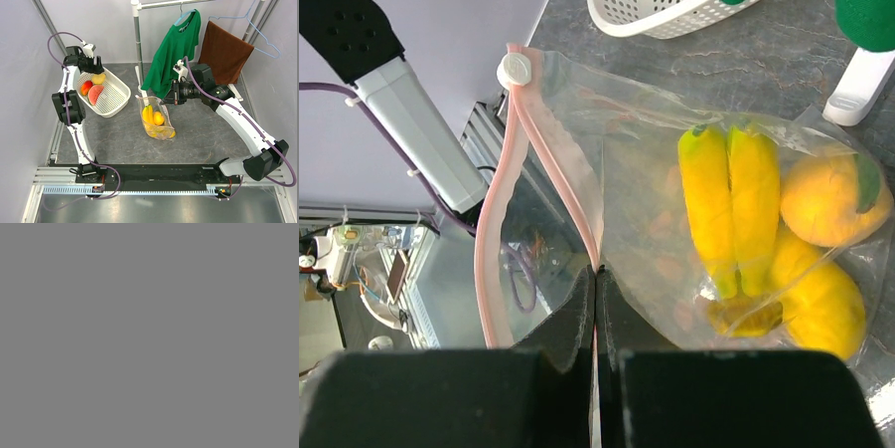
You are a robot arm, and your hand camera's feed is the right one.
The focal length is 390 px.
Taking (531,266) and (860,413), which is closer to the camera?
(860,413)

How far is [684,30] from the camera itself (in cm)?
43.3

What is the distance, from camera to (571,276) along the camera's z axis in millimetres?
566

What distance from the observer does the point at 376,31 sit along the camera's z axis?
34.0 cm

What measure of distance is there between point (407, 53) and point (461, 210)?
34.2cm

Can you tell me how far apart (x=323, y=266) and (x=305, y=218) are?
0.71 m

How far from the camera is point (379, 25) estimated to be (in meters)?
0.34

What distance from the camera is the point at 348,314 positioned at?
3.69 m

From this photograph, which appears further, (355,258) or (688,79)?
(355,258)

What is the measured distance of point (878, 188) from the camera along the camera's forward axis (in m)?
0.28

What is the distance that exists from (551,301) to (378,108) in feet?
1.15

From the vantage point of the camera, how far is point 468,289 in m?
0.78

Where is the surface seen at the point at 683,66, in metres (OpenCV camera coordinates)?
(0.102, -0.186, 0.456)

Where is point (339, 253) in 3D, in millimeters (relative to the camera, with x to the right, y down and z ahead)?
(-844, 96, 1276)

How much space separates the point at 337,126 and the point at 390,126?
1.194ft

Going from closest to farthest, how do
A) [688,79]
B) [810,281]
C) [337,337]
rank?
1. [810,281]
2. [688,79]
3. [337,337]

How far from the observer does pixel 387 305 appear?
3.707 feet

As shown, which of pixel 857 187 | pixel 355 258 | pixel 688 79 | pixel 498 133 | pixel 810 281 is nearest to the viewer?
pixel 857 187

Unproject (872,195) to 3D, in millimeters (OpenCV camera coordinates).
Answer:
(203, -21, 280)

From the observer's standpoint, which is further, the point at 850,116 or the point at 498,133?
the point at 498,133

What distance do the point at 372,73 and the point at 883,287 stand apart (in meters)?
0.49

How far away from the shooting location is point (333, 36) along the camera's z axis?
12.73 inches

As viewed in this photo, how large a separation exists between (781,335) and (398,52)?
446 mm
